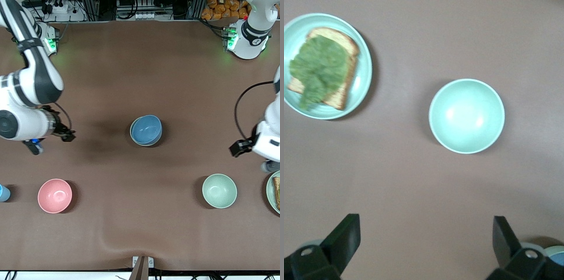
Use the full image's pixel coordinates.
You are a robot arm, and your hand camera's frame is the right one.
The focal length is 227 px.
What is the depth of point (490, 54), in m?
0.447
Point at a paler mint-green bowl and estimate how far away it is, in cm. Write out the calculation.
Pixel: (466, 115)
Edge pixels: (429, 116), (505, 116)
Size in the image = 505 − 429 = 76 px
Actual size ≈ 13.8 cm
Distance = focal length × actual size / size in the image = 227 × 13.8 / 76 = 41.2 cm
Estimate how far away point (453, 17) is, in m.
0.440
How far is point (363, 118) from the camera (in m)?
0.471
